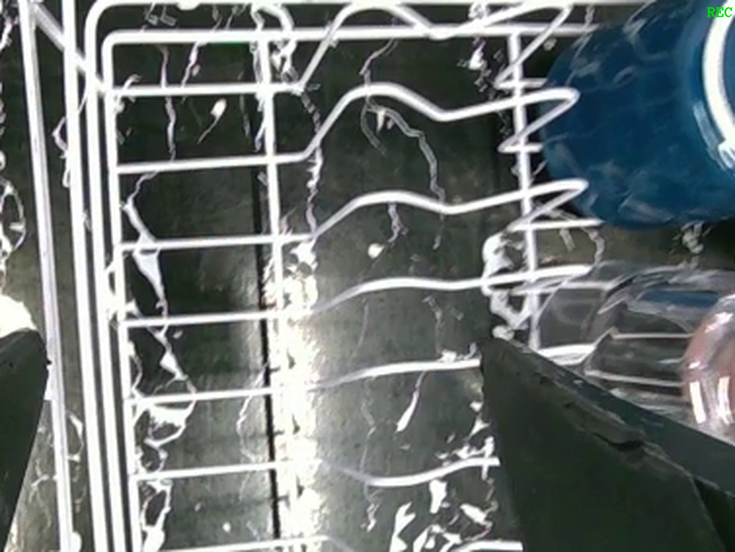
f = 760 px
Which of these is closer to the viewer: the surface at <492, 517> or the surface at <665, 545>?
the surface at <665, 545>
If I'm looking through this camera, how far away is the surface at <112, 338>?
about 302 mm
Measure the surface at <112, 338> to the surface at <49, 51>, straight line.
about 120 mm
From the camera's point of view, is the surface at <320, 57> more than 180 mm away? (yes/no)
yes
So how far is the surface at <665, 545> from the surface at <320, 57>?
about 270 mm
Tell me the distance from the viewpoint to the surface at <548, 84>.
about 334 mm
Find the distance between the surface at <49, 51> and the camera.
about 294 mm
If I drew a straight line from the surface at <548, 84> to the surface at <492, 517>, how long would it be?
about 192 mm
